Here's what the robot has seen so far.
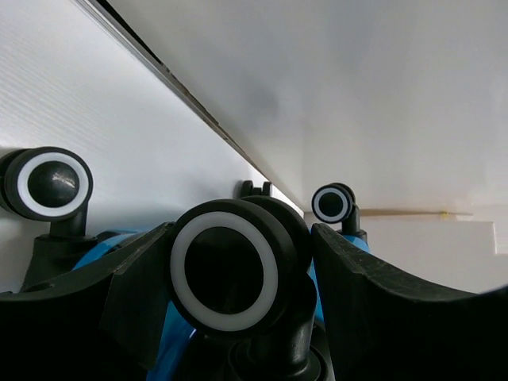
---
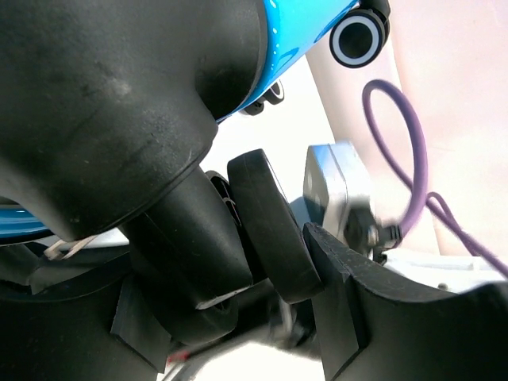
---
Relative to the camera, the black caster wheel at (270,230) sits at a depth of 3.9 inches.
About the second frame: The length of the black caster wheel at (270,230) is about 2.0 inches.
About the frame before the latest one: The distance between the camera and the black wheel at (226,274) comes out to 4.7 inches.
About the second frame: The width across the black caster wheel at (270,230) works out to 0.6 inches.
